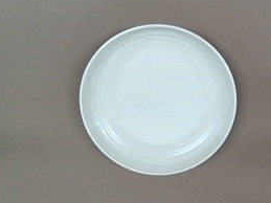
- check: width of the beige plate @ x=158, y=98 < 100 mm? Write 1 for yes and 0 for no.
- 0
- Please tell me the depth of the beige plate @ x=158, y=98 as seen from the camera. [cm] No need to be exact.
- 53 cm.
